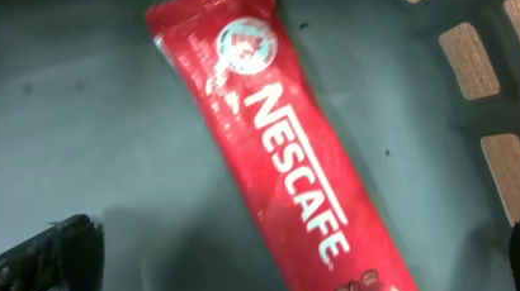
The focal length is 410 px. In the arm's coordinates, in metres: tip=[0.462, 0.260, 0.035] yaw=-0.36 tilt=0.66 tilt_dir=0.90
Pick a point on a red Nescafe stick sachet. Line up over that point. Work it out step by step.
Red Nescafe stick sachet: pixel (284, 167)
Going straight down, the gripper lands at: (294, 227)
Offset right in the picture ~ -0.004 m
Offset up in the picture ~ 0.016 m
Picture right, in the arm's axes = (cos(yaw), sin(yaw)) = (cos(-0.36), sin(-0.36)) = (0.936, -0.352)
Picture up, in the arm's axes = (-sin(yaw), cos(yaw)) = (0.352, 0.936)
Move = offset right * picture right + offset up * picture up = -0.004 * (0.936, -0.352) + 0.016 * (0.352, 0.936) = (0.002, 0.016) m
Goal = tip + move = (0.462, 0.260) + (0.002, 0.016) = (0.464, 0.276) m
Distance to move = sqrt(0.002**2 + 0.016**2) = 0.016 m
Already lined up (within 0.02 m)? 0.016 < 0.02, so yes
